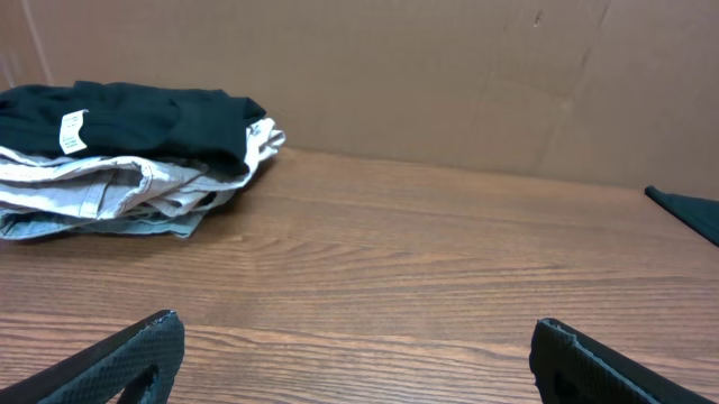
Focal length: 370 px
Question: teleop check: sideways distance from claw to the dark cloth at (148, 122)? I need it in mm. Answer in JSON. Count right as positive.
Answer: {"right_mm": -177}

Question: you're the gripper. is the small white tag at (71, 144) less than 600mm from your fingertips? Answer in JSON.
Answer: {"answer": true}

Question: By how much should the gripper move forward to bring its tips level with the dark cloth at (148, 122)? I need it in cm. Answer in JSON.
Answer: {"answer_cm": 23.1}

